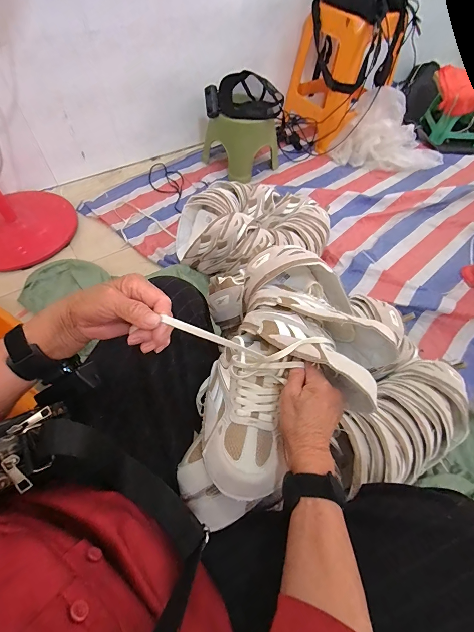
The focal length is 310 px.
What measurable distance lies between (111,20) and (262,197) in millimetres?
882

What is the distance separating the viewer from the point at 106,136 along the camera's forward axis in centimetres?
136.3

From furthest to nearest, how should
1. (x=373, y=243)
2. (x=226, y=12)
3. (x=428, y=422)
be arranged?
(x=226, y=12), (x=373, y=243), (x=428, y=422)

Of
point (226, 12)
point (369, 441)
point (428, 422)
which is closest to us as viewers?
point (369, 441)

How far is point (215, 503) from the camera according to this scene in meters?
0.38

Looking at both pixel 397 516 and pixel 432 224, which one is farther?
pixel 432 224

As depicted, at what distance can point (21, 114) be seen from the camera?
3.853ft

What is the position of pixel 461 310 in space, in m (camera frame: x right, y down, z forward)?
(0.738, -0.017, 1.010)

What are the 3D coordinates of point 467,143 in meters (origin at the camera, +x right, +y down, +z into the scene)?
(1.194, -0.896, 1.601)

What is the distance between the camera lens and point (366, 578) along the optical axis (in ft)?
0.96

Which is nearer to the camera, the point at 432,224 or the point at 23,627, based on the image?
the point at 23,627

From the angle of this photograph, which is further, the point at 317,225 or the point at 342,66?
the point at 342,66

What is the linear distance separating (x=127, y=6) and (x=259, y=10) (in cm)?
54.0

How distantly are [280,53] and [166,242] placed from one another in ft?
3.43

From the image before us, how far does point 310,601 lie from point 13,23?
1.58 meters

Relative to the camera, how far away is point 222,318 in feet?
2.03

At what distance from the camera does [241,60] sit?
139.9 cm

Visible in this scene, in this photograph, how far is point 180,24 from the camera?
1255 millimetres

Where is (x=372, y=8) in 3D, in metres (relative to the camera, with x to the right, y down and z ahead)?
(0.499, -1.131, 1.136)

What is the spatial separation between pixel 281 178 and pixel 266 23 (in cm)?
63.1

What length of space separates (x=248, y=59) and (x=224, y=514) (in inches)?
68.66

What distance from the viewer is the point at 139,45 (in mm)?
1239

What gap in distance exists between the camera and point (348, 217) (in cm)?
122.0
